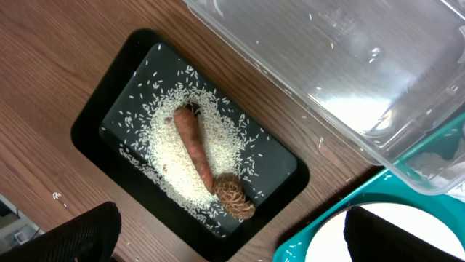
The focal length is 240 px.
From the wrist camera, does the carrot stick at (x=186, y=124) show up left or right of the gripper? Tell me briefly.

It's left for the carrot stick at (x=186, y=124).

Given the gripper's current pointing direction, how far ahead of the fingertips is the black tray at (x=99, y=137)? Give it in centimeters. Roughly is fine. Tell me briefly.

Looks like 24 centimeters.

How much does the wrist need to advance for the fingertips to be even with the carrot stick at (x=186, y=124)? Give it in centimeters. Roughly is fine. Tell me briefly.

20 centimeters or so.

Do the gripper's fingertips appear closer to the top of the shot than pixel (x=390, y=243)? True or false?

True.

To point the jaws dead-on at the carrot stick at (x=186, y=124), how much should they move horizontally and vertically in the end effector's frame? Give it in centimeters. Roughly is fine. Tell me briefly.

Move 6 centimeters to the left and 5 centimeters down.

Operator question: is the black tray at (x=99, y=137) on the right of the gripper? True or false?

False

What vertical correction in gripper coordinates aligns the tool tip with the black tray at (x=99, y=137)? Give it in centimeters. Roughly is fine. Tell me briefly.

Move 9 centimeters down.

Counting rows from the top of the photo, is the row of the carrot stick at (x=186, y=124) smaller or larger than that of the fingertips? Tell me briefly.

The row number is smaller for the carrot stick at (x=186, y=124).

